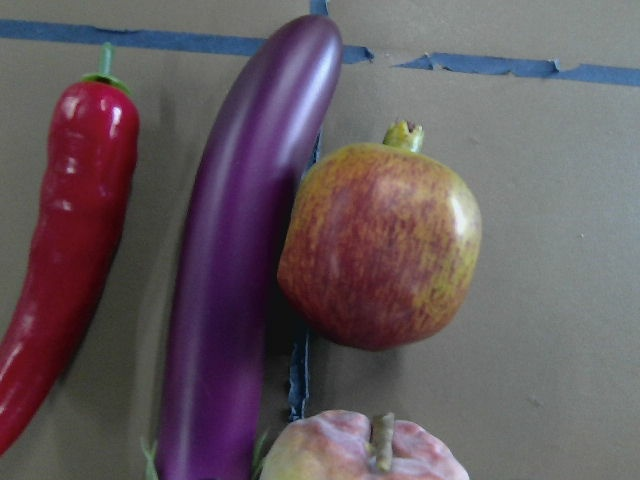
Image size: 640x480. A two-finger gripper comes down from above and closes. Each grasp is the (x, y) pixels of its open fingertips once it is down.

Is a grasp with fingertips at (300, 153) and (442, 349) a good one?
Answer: Yes

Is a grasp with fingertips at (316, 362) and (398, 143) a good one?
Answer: Yes

